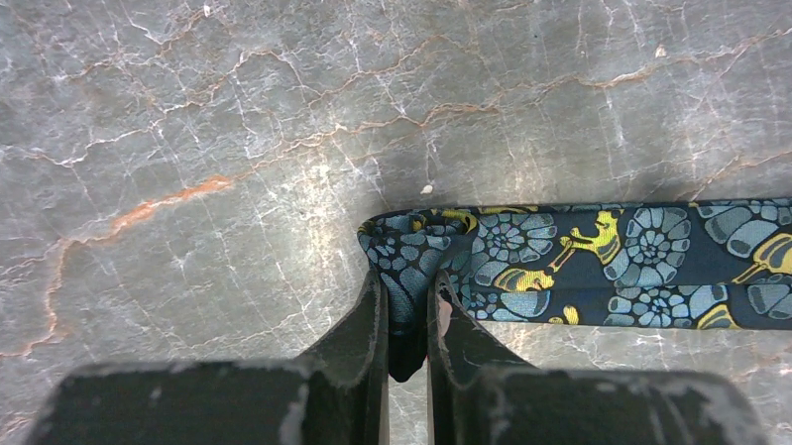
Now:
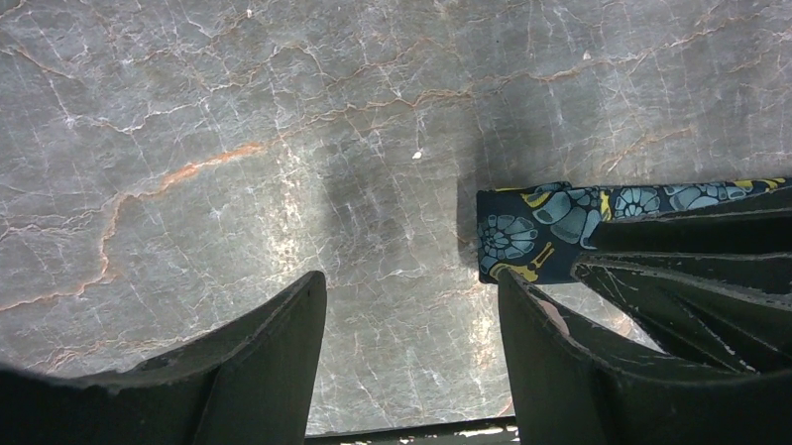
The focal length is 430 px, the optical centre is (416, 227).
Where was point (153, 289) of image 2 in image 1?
[110, 350]
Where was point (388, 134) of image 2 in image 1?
[388, 162]
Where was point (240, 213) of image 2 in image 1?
[207, 262]
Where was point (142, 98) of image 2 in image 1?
[81, 123]
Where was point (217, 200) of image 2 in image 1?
[179, 246]
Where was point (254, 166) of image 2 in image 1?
[221, 204]
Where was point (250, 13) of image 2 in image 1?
[208, 10]
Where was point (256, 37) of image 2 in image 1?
[216, 41]
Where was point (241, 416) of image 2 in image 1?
on the gripper
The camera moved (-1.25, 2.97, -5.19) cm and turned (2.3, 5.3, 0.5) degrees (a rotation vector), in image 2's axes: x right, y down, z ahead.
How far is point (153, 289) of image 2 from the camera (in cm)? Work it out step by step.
In image 1: (110, 350)
Lens distortion: small
Without the rotation = (110, 350) rotated by (-2.3, -5.3, -0.5) degrees = (42, 382)
Shift in x = 42 - 153 = -111 px
Pixels from centre = 42 - 416 = -374 px
Depth = (focal length * move right - pixels from centre * move ahead) / shift = (430 * (-1.25) - (-374) * (-5.19)) / (-111) = (-537.5 - 1941.06) / (-111) = -2478.56 / (-111) = 22.3 cm
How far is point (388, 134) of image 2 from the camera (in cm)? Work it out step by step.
In image 1: (388, 162)
Lens distortion: small
Without the rotation = (388, 162) rotated by (-2.3, -5.3, -0.5) degrees = (347, 179)
Shift in y = 179 - 134 = 45 px
Pixels from centre = 179 - 227 = -48 px
Depth = (focal length * move down - pixels from centre * move ahead) / shift = (430 * 2.97 - (-48) * (-5.19)) / 45 = (1277.1 - 249.12) / 45 = 1027.98 / 45 = 22.8 cm
